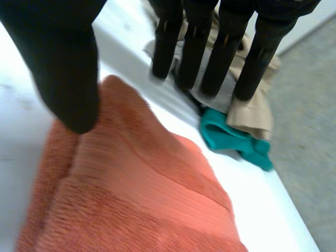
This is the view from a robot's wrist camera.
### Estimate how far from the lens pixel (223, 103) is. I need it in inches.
I'd estimate 13.9 inches.

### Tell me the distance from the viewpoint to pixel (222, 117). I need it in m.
That's 0.358 metres.

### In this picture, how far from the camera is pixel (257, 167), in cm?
About 48.5 centimetres from the camera.

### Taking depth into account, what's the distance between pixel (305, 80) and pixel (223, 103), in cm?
Straight line: 51.2 centimetres.

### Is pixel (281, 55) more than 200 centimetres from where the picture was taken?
Nope.

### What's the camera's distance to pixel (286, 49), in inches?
Its depth is about 30.9 inches.

